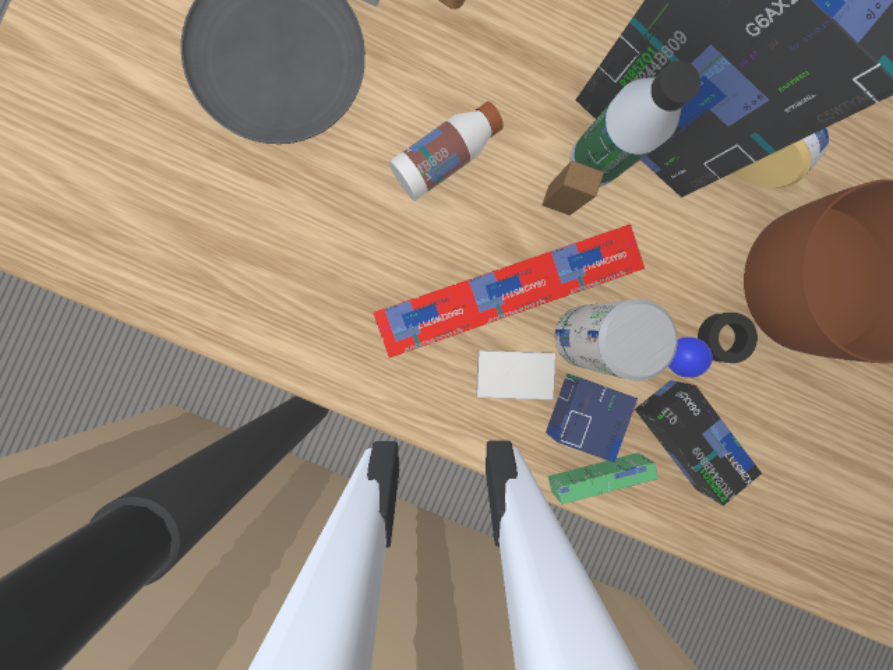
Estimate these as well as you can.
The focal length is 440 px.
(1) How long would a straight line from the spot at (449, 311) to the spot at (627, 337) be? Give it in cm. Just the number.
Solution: 15
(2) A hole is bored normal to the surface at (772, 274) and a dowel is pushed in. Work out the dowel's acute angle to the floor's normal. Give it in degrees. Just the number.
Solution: 87
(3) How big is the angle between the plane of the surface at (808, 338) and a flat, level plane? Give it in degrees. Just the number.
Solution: 88
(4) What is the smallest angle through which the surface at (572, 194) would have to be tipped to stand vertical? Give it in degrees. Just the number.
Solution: 1
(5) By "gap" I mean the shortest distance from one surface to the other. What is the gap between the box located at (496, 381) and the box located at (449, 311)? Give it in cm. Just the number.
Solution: 3
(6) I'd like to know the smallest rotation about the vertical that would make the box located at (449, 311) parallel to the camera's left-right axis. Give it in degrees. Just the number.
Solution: 19
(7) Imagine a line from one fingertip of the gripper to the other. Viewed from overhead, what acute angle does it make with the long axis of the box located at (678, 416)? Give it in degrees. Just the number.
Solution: 52
